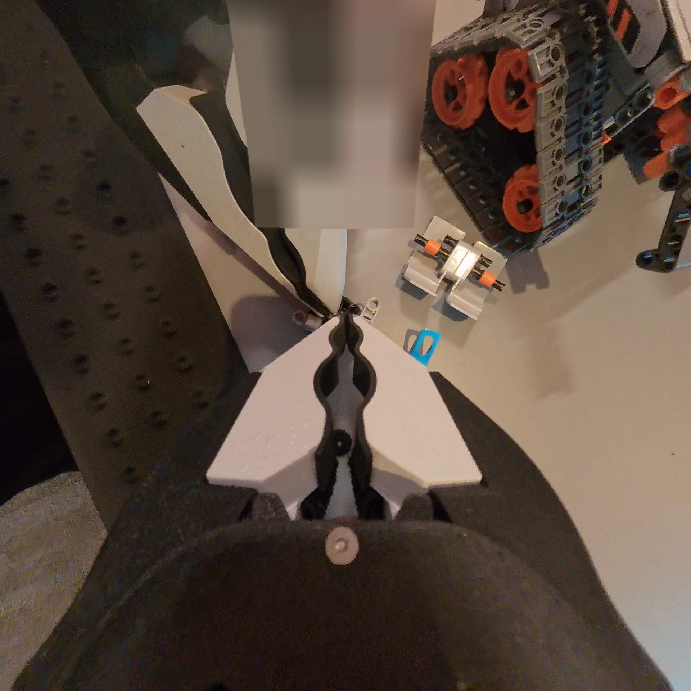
Input: Work out how much farther the small grey plate assembly at pixel x=454, y=267 lies from the camera than the tracked toy-brick vehicle at pixel x=553, y=123 does.
A: 15.1 cm
B: 8.7 cm
C: 5.1 cm
D: 26.0 cm
Output: C
Input: Say the depth of the small grey connector at pixel x=371, y=308.
A: 36.2 cm
B: 17.7 cm
C: 151.7 cm
D: 74.2 cm
Output: B
Input: What's the distance to the white table at pixel x=560, y=448 from the camera position?
A: 84.2 cm
B: 39.8 cm
C: 18.9 cm
Output: C
Input: So how far away from us is the spot at x=528, y=10 in this picture?
A: 6.5 cm
B: 12.6 cm
C: 3.3 cm
Output: B
Input: What distance separates the small grey plate assembly at pixel x=454, y=267 from the spot at x=24, y=386?
A: 27.4 cm
B: 18.5 cm
C: 40.7 cm
Output: A
Input: What is the distance between the tracked toy-brick vehicle at pixel x=553, y=123 and the small grey connector at pixel x=371, y=308, measured point to point?
A: 7.1 cm
B: 19.8 cm
C: 11.8 cm
Output: C
Input: Can you tell if the spot at x=24, y=386 is more than 40 cm away from the camera?
A: Yes
B: No
Output: B
